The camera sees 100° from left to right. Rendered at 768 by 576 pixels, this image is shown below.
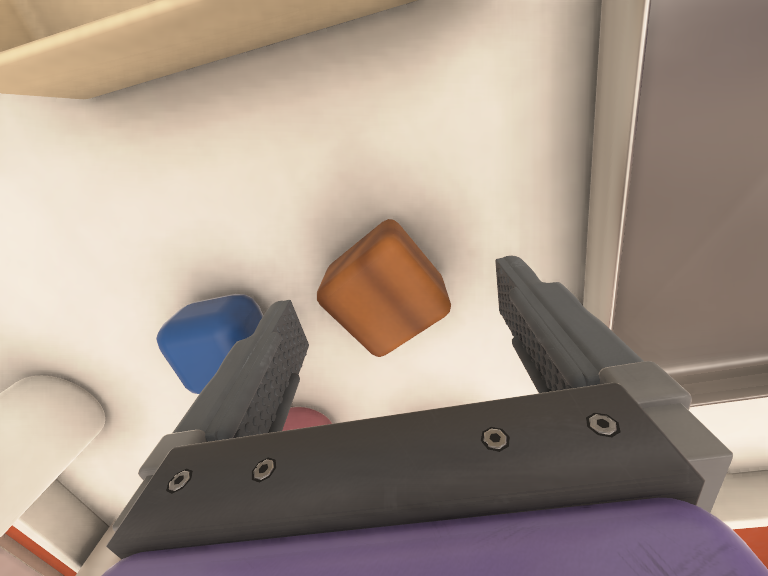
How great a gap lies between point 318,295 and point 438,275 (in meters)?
0.064

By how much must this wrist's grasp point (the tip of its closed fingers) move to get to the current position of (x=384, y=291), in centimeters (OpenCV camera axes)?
(-0.5, -0.6, -0.6)

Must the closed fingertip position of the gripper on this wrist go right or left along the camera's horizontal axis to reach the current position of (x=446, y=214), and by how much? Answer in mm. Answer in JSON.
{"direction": "right", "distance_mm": 28}

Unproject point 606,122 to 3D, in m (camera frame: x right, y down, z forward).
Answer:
(0.094, -0.070, 0.136)

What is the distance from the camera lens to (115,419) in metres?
0.249

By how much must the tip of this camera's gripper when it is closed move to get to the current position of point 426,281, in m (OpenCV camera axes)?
(0.014, -0.011, -0.007)

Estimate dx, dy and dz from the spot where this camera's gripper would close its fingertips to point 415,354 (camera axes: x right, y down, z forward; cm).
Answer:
(1.6, 3.6, 6.0)

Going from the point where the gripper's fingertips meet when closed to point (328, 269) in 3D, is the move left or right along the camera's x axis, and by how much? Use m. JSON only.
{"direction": "left", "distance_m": 0.035}

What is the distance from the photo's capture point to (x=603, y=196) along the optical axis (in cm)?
14.8

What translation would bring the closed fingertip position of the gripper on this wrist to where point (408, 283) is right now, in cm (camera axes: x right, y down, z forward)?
(0.6, -1.0, -0.8)

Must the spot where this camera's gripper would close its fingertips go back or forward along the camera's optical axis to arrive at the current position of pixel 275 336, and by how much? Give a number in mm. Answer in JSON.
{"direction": "back", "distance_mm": 27}

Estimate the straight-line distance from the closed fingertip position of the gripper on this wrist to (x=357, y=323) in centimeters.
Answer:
2.0

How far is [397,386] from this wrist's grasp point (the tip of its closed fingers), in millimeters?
96

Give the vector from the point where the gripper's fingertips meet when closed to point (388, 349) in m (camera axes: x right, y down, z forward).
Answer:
(-0.003, 0.023, 0.010)

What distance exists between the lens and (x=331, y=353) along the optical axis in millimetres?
215

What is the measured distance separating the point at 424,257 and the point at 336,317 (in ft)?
0.181

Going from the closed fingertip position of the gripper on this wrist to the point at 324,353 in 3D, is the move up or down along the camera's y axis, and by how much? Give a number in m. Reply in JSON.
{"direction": "down", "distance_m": 0.036}

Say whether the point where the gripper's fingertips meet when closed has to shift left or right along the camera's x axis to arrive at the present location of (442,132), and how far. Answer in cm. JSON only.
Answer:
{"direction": "right", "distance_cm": 2.2}

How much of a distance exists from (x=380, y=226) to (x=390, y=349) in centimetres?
6.2

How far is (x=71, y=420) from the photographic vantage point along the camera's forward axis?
0.218 m
